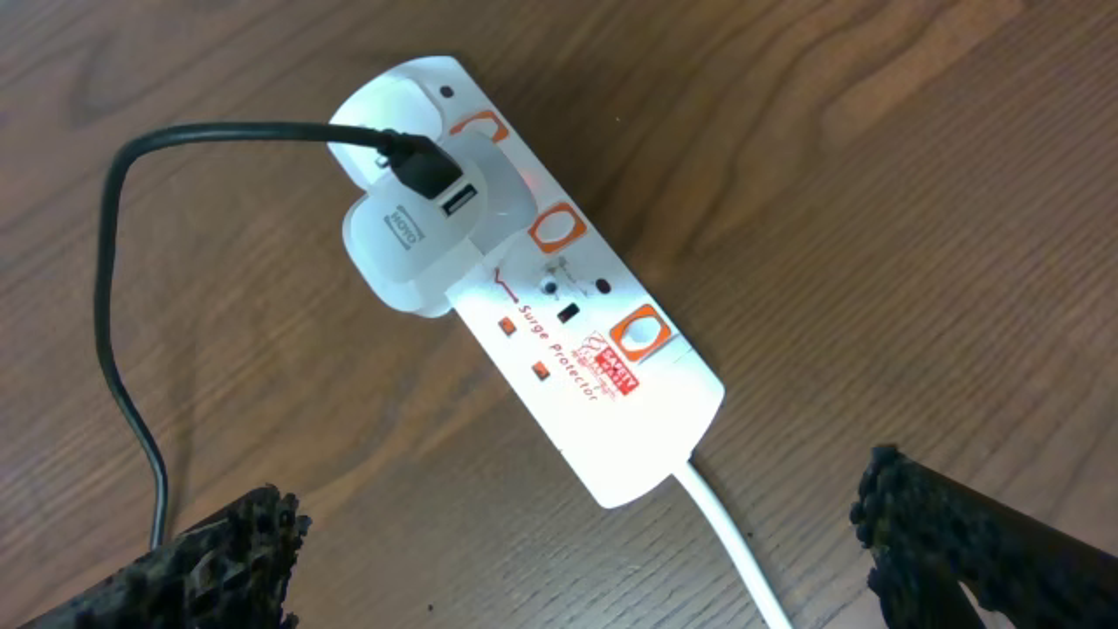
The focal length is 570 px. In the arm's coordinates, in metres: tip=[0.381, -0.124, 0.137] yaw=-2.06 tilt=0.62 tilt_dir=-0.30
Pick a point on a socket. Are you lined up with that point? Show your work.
Socket: at (561, 332)
Going straight down, the gripper lands at: (598, 463)
Gap right in the image ~ -0.014 m
Gap up in the image ~ 0.049 m
Image right, in the arm's axes = (cos(yaw), sin(yaw)) = (cos(-2.06), sin(-2.06)) = (-0.470, -0.883)
Image up, in the arm's axes = (-sin(yaw), cos(yaw)) = (0.883, -0.470)
Move = gap right * image right + gap up * image up = -0.014 * (-0.470, -0.883) + 0.049 * (0.883, -0.470) = (0.050, -0.011) m
Goal = tip + move = (0.381, -0.124) + (0.050, -0.011) = (0.431, -0.135) m
Distance to move = sqrt(0.050**2 + (-0.011)**2) = 0.051 m
Lined up (within 0.02 m)? 0.051 >= 0.02, so no
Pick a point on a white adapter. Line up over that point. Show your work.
White adapter: at (413, 236)
Going straight down, the gripper lands at: (598, 463)
Gap right in the image ~ -0.062 m
Gap up in the image ~ 0.079 m
Image right, in the arm's axes = (cos(yaw), sin(yaw)) = (cos(-2.06), sin(-2.06)) = (-0.470, -0.883)
Image up, in the arm's axes = (-sin(yaw), cos(yaw)) = (0.883, -0.470)
Move = gap right * image right + gap up * image up = -0.062 * (-0.470, -0.883) + 0.079 * (0.883, -0.470) = (0.099, 0.018) m
Goal = tip + move = (0.381, -0.124) + (0.099, 0.018) = (0.480, -0.106) m
Distance to move = sqrt(0.099**2 + 0.018**2) = 0.101 m
Lined up already (within 0.02 m)? 0.101 >= 0.02, so no
